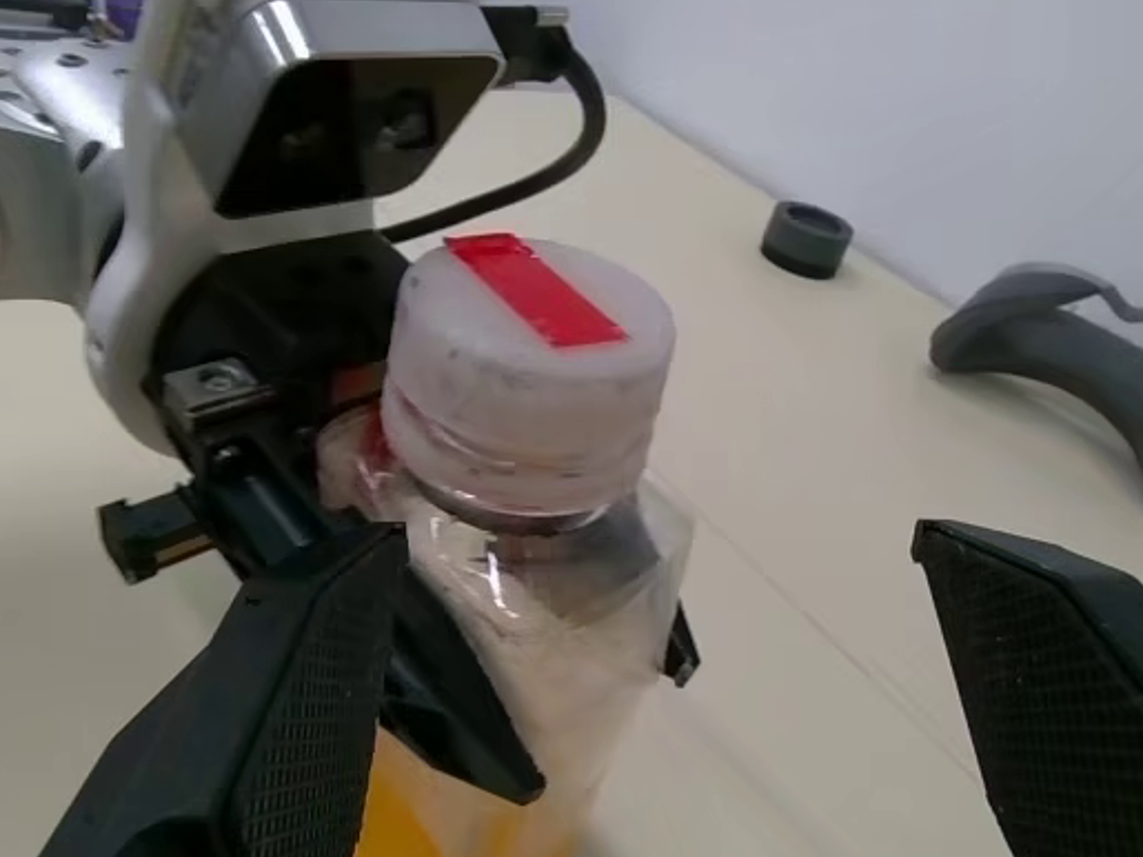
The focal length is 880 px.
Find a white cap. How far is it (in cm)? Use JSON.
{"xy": [529, 351], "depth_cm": 10.9}
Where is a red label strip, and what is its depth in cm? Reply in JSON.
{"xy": [504, 263], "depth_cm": 13.3}
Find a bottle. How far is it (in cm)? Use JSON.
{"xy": [504, 445], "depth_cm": 11.3}
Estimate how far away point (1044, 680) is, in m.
0.08
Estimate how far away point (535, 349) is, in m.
0.11
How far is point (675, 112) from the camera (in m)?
0.81
